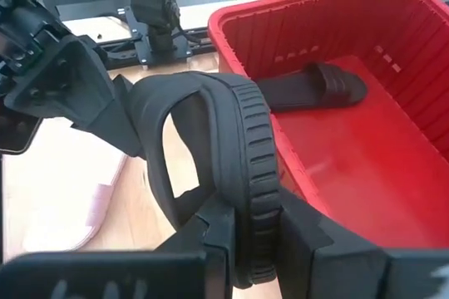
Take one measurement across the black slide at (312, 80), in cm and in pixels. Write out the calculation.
Actual size ≈ 10.2 cm
Endpoints: (311, 63), (314, 108)
Size in the image = √((314 - 311)² + (108 - 63)²) = 45 px
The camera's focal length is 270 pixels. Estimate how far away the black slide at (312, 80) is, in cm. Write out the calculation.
Distance = focal length · actual size / size in the image = 270 · 10.2 / 45 = 61.2 cm
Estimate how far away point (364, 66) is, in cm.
69.3
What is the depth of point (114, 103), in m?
0.19
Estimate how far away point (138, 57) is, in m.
0.64
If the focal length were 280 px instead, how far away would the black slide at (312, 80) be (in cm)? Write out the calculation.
Distance = focal length · actual size / size in the image = 280 · 10.2 / 45 = 63.5 cm
